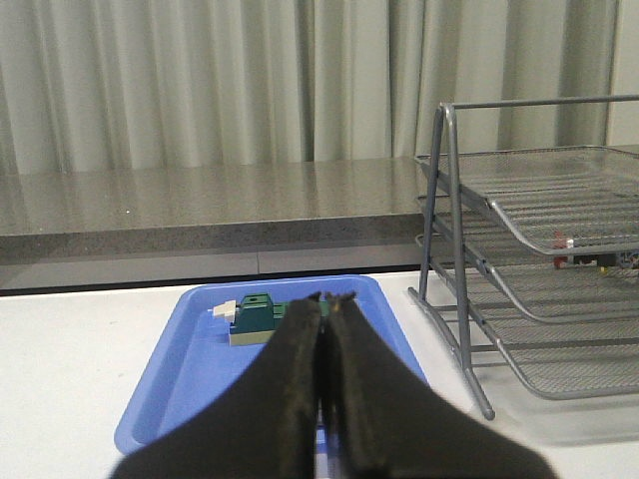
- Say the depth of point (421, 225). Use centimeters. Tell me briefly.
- The camera's distance to point (421, 225) comes out to 77.5 cm.
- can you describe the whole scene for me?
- a blue tray sits on a white surface with a green and cream object in it, and a grey metal rack with mesh shelves stands to the right. a dark, blurry gripper reaches in from the bottom. behind everything there's a long low ledge and a pale pleated curtain.
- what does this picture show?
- it shows a dark gripper over a blue tray holding a green and cream item, with a metal mesh rack off to the right.
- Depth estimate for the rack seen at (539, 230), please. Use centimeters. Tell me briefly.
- The depth of the rack seen at (539, 230) is 43.4 cm.
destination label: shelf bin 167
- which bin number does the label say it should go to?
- bin 167
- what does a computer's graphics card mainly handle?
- drawing images for the screen
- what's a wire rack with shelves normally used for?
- it's used for holding or storing things on open shelves.
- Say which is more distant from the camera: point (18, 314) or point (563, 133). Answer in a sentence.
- Between point (18, 314) and point (563, 133), the greater distance from the camera belongs to point (563, 133).
